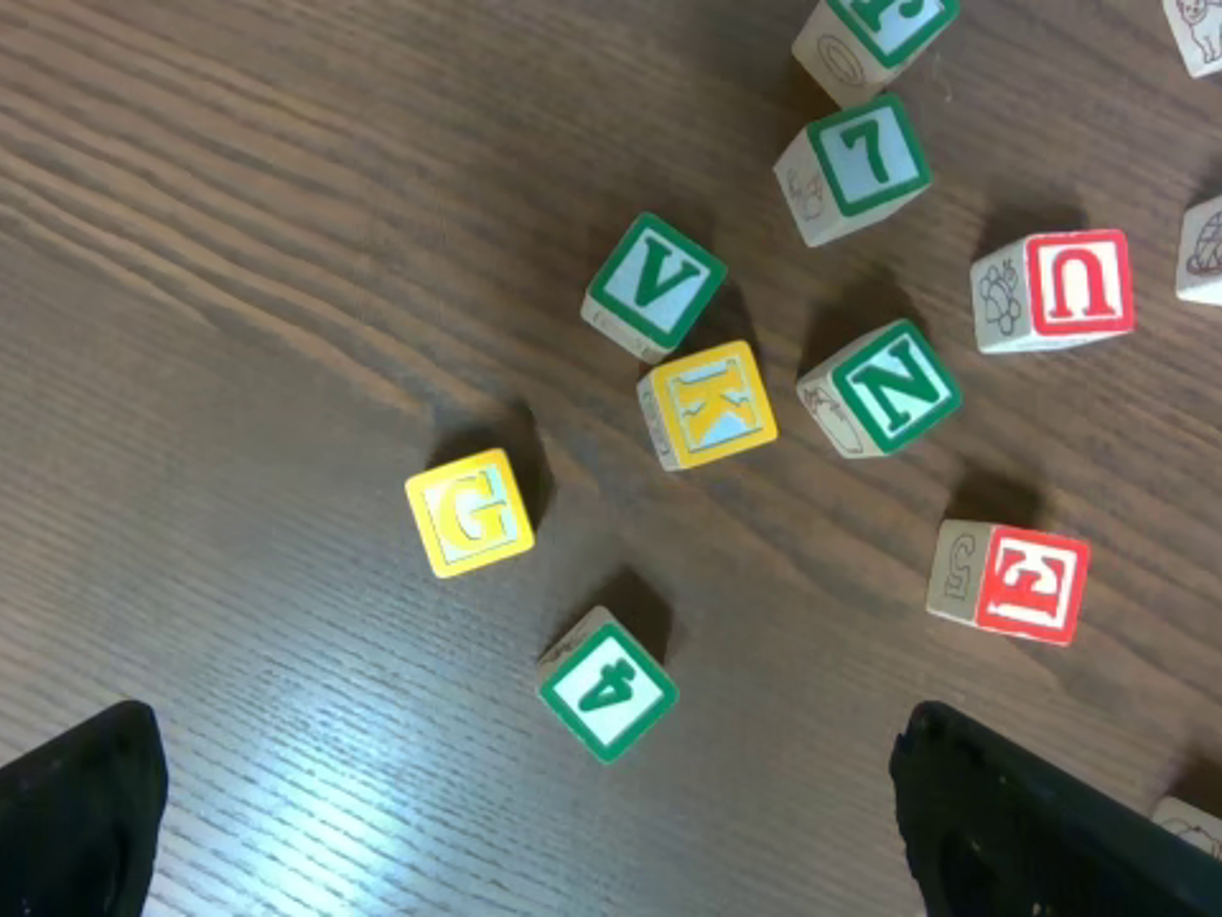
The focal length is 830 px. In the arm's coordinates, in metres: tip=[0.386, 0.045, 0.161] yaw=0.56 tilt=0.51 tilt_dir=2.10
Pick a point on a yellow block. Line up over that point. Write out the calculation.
Yellow block: at (469, 510)
Spot straight below the gripper: (507, 596)
Error right in the image: about -0.011 m
Error up in the image: about 0.027 m
Image right, in the arm's axes = (cos(yaw), sin(yaw)) = (cos(0.56), sin(0.56)) = (0.847, 0.531)
Image up, in the arm's axes = (-sin(yaw), cos(yaw)) = (-0.531, 0.847)
Move = error right * image right + error up * image up = -0.011 * (0.847, 0.531) + 0.027 * (-0.531, 0.847) = (-0.024, 0.017) m
New position = tip + move = (0.386, 0.045) + (-0.024, 0.017) = (0.362, 0.062) m
Length of the move = sqrt((-0.024)^2 + 0.017^2) = 0.029 m
Lined up already (within 0.02 m)? 0.029 >= 0.02, so no
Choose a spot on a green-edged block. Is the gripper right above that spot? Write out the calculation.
Green-edged block: at (609, 691)
Spot straight below the gripper: (507, 596)
Error right in the image: about 0.029 m
Error up in the image: about -0.023 m
Image right, in the arm's axes = (cos(yaw), sin(yaw)) = (cos(0.56), sin(0.56)) = (0.847, 0.531)
Image up, in the arm's axes = (-sin(yaw), cos(yaw)) = (-0.531, 0.847)
Move = error right * image right + error up * image up = 0.029 * (0.847, 0.531) + (-0.023) * (-0.531, 0.847) = (0.037, -0.004) m
New position = tip + move = (0.386, 0.045) + (0.037, -0.004) = (0.423, 0.041) m
Length of the move = sqrt(0.037^2 + (-0.004)^2) = 0.037 m
Lined up (within 0.02 m)? 0.037 >= 0.02, so no
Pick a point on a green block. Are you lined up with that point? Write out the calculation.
Green block: at (892, 380)
Spot straight below the gripper: (507, 596)
Error right in the image: about 0.109 m
Error up in the image: about 0.066 m
Image right, in the arm's axes = (cos(yaw), sin(yaw)) = (cos(0.56), sin(0.56)) = (0.847, 0.531)
Image up, in the arm's axes = (-sin(yaw), cos(yaw)) = (-0.531, 0.847)
Move = error right * image right + error up * image up = 0.109 * (0.847, 0.531) + 0.066 * (-0.531, 0.847) = (0.057, 0.114) m
New position = tip + move = (0.386, 0.045) + (0.057, 0.114) = (0.443, 0.159) m
Length of the move = sqrt(0.057^2 + 0.114^2) = 0.127 m
Lined up (within 0.02 m)? 0.127 >= 0.02, so no
